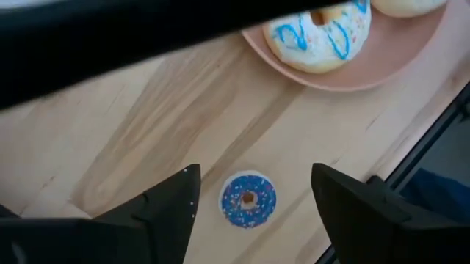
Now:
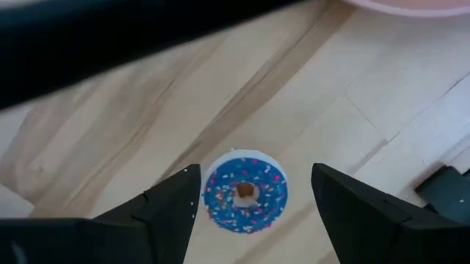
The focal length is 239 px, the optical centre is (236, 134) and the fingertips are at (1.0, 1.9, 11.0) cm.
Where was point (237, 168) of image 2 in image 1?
[244, 181]
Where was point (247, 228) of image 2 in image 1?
[251, 223]
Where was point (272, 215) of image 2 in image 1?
[268, 213]
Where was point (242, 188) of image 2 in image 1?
[245, 196]
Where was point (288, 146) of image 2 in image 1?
[274, 166]
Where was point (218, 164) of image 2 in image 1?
[231, 180]
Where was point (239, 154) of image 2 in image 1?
[244, 173]
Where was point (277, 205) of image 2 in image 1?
[270, 205]
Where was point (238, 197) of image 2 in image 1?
[243, 203]
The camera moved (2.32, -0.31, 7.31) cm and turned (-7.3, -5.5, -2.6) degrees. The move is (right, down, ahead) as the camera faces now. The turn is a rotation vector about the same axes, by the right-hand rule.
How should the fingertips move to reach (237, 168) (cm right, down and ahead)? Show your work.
Match in image 1: (244, 181)
Lens distortion: small
Corrected for the turn = (244, 181) rotated by (7.3, 5.5, 2.6) degrees = (265, 151)
Disparity in x = 265 - 237 = 28 px
Pixels from centre = 265 - 236 = 29 px
Depth = (focal length * move right - pixels from centre * move ahead) / disparity = (239 * 2.32 - 29 * 7.31) / 28 = (554.48 - 211.99) / 28 = 342.49 / 28 = 12.2 cm
Right of the camera = (x - centre x) * depth / focal length = (237 - 236) * 12.2 / 239 = 0.1 cm
Down from the camera = (y - centre y) * depth / focal length = (168 - 134) * 12.2 / 239 = 1.7 cm
From the fingertips = (right, down, depth) - fingertips = (0.1, 1.7, 12.2) - (1.0, 1.9, 11.0) = (-0.9, -0.2, 1.2) cm
Is that point where the fingertips would close? maybe
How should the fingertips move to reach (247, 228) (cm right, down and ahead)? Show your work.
Match in image 1: (251, 223)
Lens distortion: small
Corrected for the turn = (251, 223) rotated by (7.3, 5.5, 2.6) degrees = (270, 191)
Disparity in y = 191 - 228 = -37 px
Pixels from centre = 191 - 134 = 57 px
Depth = (focal length * move down - pixels from centre * move ahead) / disparity = (239 * (-0.31) - 57 * 7.31) / (-37) = (-74.09 - 416.67) / (-37) = -490.76 / (-37) = 13.3 cm
Right of the camera = (x - centre x) * depth / focal length = (247 - 236) * 13.3 / 239 = 0.6 cm
Down from the camera = (y - centre y) * depth / focal length = (228 - 134) * 13.3 / 239 = 5.2 cm
From the fingertips = (right, down, depth) - fingertips = (0.6, 5.2, 13.3) - (1.0, 1.9, 11.0) = (-0.4, 3.3, 2.3) cm
Is that point where the fingertips would close? no
